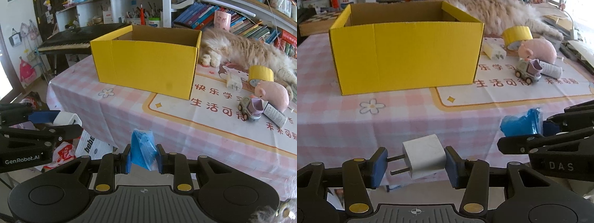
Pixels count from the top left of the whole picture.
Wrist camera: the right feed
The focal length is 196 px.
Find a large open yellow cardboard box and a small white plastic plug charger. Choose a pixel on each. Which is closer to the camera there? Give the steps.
Large open yellow cardboard box: at (405, 53), depth: about 28.2 cm
Small white plastic plug charger: at (424, 158), depth: about 13.1 cm
Compare the depths: 13.1 < 28.2
Closer to the camera: small white plastic plug charger
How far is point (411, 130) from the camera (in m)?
0.281
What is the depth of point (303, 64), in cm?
39.7
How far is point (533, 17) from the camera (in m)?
0.597
